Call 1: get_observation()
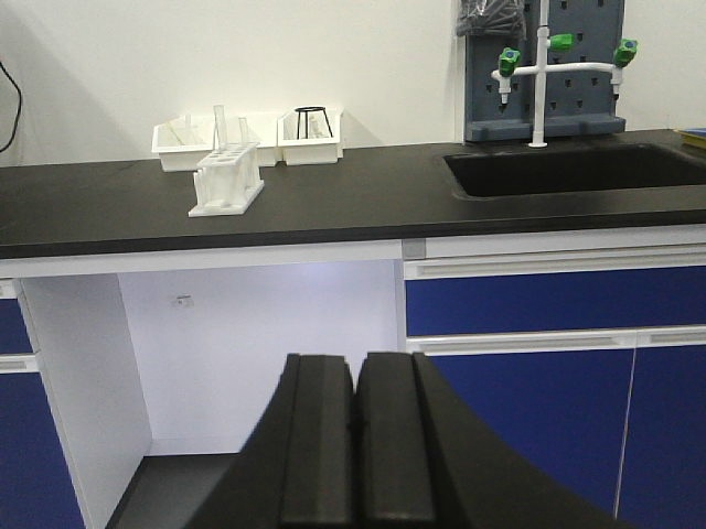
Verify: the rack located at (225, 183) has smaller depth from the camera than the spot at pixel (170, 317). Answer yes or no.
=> yes
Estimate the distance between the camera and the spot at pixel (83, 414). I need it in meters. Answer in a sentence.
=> The photo places the spot at pixel (83, 414) at a depth of 1.16 metres.
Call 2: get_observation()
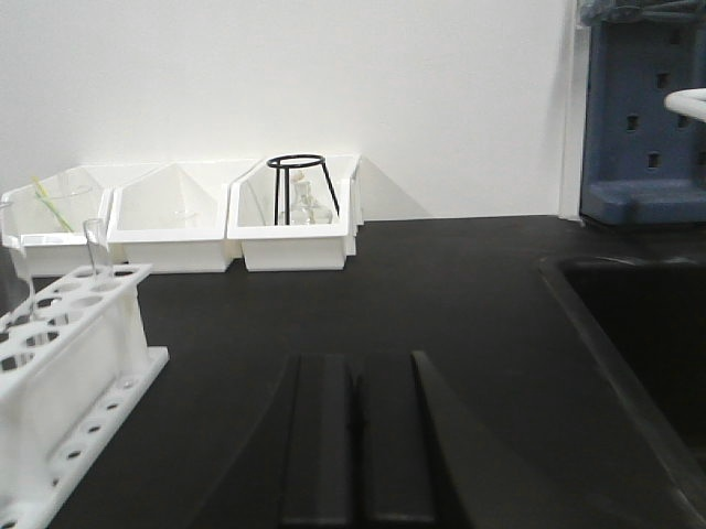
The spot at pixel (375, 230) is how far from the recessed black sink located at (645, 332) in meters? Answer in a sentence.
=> The spot at pixel (375, 230) lies at a distance from the recessed black sink located at (645, 332) of about 0.40 metres.
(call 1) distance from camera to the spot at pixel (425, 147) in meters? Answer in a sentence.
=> Judging by eye, the spot at pixel (425, 147) is 1.52 metres from the camera.
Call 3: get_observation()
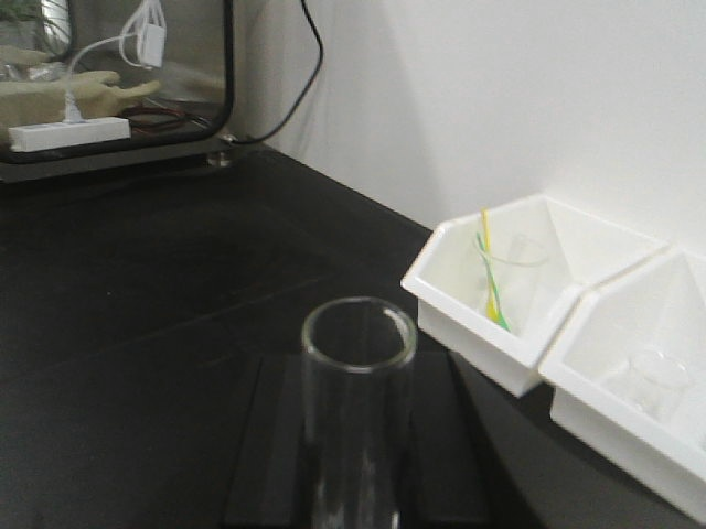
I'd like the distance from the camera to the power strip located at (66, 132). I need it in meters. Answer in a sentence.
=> Relative to the camera, the power strip located at (66, 132) sits at a depth of 0.84 metres.
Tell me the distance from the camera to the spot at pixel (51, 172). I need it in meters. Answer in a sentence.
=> The z-distance from the camera to the spot at pixel (51, 172) is 0.80 metres.
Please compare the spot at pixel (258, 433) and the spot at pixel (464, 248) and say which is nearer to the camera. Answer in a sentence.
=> Looking at the spot at pixel (258, 433) and the spot at pixel (464, 248), what sits nearer the lens is the spot at pixel (258, 433).
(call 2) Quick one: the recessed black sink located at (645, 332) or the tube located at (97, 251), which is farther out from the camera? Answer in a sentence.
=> Depth comparison of the tube located at (97, 251) and the recessed black sink located at (645, 332): the farther is the recessed black sink.
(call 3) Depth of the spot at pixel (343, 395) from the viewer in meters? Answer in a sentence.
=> Along the camera's viewing axis, the spot at pixel (343, 395) is 0.09 metres out.
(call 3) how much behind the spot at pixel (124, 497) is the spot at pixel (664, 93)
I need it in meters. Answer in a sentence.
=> Measured from the camera, the spot at pixel (664, 93) sits behind the spot at pixel (124, 497) by 0.17 metres.
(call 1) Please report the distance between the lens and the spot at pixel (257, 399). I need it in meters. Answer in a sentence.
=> The z-distance from the camera to the spot at pixel (257, 399) is 1.44 metres.
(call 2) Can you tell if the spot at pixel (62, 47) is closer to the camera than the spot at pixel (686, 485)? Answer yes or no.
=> no
